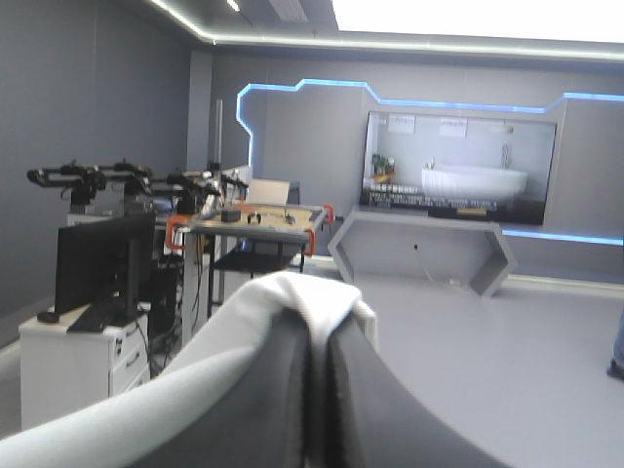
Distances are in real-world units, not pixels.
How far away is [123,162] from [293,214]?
1.13 meters

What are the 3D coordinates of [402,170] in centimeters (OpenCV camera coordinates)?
(94.4, -42.6, 501.2)

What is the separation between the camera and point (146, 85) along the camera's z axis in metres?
4.43

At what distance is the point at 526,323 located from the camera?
3967 millimetres

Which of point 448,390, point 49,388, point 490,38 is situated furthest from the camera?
point 490,38

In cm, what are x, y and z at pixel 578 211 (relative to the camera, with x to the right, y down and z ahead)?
(263.7, 0.1, 479.8)

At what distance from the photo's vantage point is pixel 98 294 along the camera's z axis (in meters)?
2.05

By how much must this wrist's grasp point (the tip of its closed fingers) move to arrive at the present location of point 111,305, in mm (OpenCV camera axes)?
(-863, 376, 1968)

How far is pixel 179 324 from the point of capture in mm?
2771

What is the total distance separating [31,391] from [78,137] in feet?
6.78

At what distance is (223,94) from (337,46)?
1382 mm

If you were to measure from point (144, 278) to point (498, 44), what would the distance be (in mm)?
3699

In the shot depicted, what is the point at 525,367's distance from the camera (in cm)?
313.3

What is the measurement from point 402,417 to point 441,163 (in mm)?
5071

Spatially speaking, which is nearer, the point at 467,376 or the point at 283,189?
the point at 467,376

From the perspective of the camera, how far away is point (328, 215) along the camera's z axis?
3.27m

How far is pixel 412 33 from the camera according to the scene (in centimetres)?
423.2

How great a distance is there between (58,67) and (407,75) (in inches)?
123.64

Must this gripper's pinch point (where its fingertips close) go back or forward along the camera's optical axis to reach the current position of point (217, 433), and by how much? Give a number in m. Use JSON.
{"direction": "back", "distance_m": 0.056}

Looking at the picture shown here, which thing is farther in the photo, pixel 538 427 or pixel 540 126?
pixel 540 126

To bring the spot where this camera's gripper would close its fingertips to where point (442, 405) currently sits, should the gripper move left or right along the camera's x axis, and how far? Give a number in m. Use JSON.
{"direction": "right", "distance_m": 0.697}

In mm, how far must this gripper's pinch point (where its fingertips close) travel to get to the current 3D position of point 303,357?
31

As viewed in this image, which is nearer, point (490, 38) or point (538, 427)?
point (538, 427)

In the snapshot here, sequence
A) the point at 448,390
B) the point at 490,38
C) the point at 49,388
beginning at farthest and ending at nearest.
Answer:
the point at 490,38 > the point at 448,390 > the point at 49,388

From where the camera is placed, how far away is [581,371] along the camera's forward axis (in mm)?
3119

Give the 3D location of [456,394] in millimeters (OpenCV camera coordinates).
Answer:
(816, 1031, 2725)

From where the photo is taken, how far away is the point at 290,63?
5074mm
